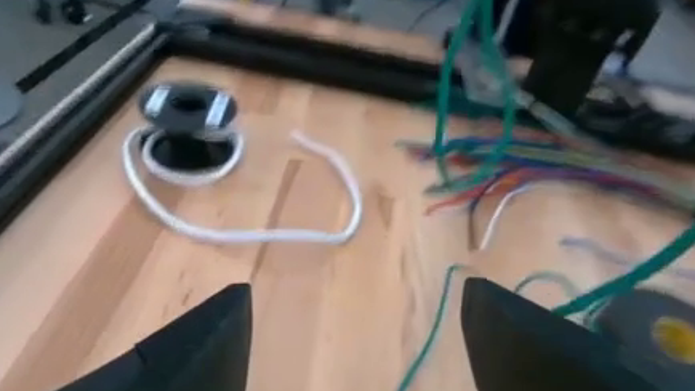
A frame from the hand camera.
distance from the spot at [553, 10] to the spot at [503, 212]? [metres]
Roughly 0.185 metres.
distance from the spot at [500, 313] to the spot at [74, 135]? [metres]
Roughly 0.331 metres.
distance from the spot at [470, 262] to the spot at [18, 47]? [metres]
Roughly 2.162 metres.
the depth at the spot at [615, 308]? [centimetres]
Roughly 29.8 centimetres.
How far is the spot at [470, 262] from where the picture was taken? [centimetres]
Roughly 33.3 centimetres.
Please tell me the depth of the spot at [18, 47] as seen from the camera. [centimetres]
Roughly 191.4 centimetres.
